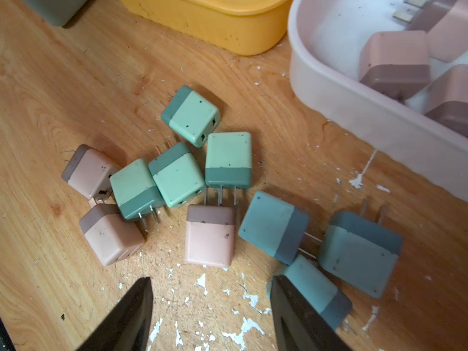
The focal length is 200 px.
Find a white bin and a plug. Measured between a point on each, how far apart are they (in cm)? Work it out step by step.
White bin: at (331, 26), depth ≈ 20.2 cm
Plug: at (190, 115), depth ≈ 19.0 cm
Gap in the image plane ≈ 16.6 cm
Depth gap = 20.2 - 19.0 = 1.2 cm
Total distance = √(gap in the image plane² + depth gap²) = √(16.6² + 1.2²) = 16.6 cm
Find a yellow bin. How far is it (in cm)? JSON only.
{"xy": [244, 26], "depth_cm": 17.2}
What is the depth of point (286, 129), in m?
0.20
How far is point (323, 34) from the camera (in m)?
0.20
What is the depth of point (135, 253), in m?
0.20
